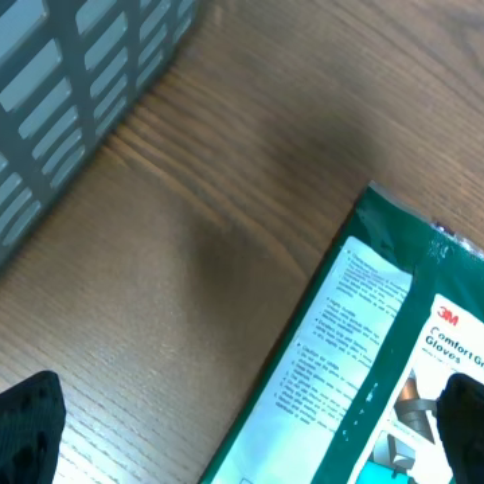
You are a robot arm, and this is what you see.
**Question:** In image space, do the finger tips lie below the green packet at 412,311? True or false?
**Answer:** true

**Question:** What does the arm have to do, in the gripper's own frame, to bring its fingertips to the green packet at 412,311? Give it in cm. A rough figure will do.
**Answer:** 11 centimetres to the right, 9 centimetres down and 16 centimetres forward

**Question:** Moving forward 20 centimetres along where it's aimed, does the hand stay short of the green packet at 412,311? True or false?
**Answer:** false

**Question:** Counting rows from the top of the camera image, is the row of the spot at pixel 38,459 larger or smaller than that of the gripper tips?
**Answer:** larger

